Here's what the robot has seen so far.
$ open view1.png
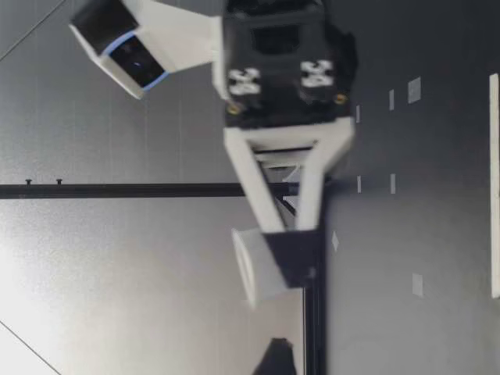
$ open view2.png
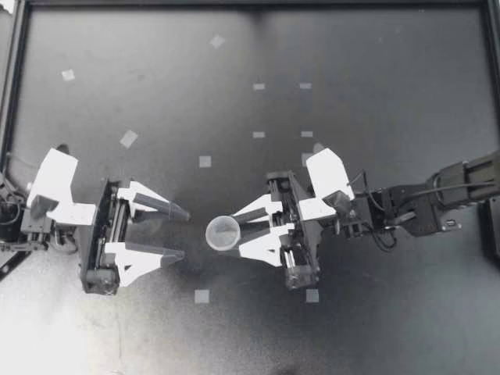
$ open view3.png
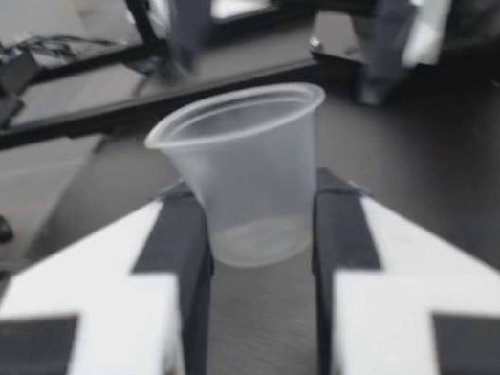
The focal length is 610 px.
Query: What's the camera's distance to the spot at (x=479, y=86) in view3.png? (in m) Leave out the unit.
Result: 0.462
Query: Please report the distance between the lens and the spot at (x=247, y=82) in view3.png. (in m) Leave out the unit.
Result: 0.582
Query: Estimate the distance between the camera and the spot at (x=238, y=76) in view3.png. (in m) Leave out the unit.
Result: 0.594
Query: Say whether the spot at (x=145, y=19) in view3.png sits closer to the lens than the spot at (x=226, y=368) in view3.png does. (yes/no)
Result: no
